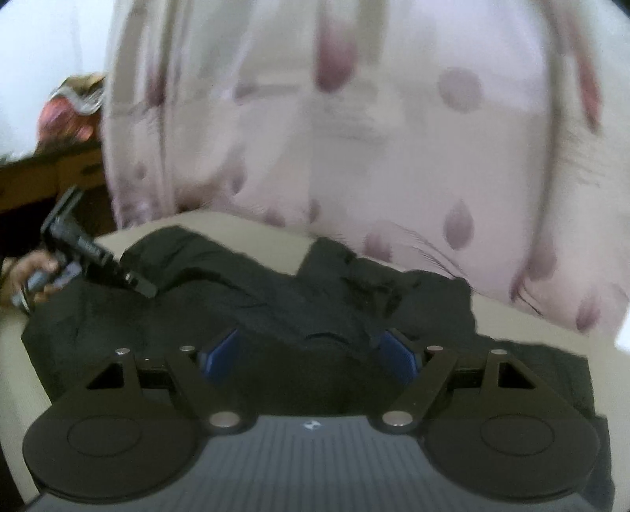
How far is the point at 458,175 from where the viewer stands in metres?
0.427

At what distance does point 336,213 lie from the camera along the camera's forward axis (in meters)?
0.559

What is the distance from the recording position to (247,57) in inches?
22.03

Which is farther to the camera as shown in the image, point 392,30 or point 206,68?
point 206,68

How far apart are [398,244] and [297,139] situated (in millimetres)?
294

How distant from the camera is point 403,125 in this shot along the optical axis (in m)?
0.437

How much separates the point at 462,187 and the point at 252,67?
520 mm

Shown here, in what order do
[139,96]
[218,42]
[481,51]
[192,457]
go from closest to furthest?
1. [192,457]
2. [481,51]
3. [218,42]
4. [139,96]

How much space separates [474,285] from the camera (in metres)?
0.465

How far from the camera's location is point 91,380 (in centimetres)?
6.0

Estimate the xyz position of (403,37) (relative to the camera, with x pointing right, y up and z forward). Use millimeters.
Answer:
(150, 365, 361)

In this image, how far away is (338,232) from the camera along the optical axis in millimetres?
577

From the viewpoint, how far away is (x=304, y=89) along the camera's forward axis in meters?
0.525

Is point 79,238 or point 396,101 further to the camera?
point 396,101

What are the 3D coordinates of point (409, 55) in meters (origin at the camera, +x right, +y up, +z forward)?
(0.160, 0.335, 0.375)

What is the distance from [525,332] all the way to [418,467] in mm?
435

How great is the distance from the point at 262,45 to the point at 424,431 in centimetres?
72.4

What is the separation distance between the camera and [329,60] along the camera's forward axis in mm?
403

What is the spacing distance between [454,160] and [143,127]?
0.978 metres

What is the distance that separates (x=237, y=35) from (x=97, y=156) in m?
0.699

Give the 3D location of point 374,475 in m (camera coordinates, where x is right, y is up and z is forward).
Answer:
(0.011, -0.036, 0.040)

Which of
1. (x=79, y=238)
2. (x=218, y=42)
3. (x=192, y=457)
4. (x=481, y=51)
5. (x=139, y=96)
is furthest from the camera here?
(x=139, y=96)

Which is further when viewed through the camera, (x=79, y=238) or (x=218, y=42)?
(x=218, y=42)
